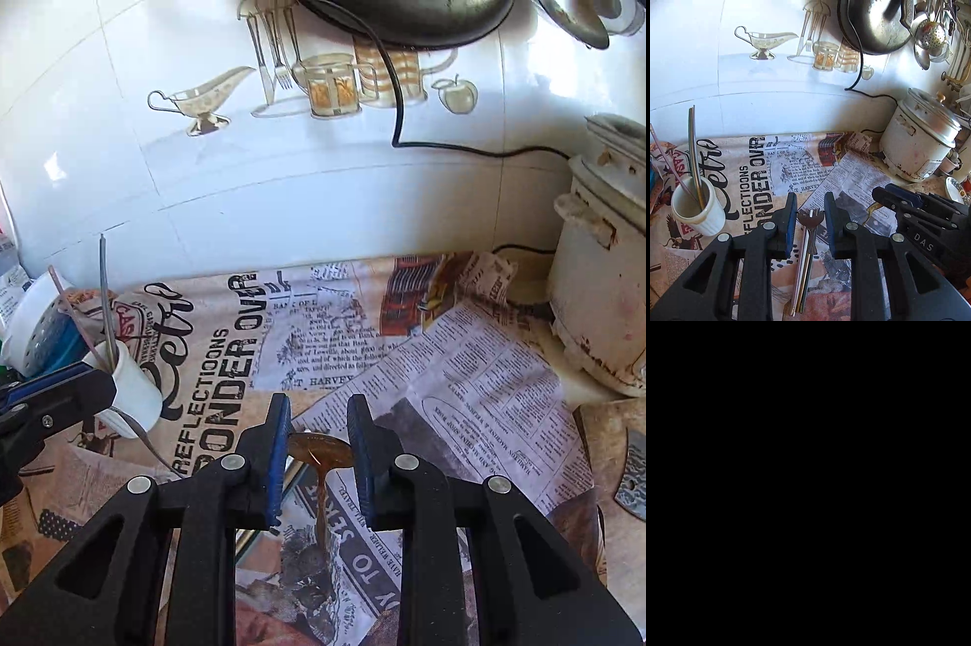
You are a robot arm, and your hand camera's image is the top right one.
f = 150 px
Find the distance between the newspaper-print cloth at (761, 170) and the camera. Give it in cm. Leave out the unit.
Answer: 38.0
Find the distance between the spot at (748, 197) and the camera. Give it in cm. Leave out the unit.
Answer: 31.7
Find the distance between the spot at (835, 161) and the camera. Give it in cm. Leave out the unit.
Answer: 45.6
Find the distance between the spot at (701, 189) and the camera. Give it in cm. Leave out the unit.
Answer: 21.7
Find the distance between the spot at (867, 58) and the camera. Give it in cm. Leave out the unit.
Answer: 32.4
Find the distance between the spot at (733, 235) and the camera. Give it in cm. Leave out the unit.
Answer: 25.0
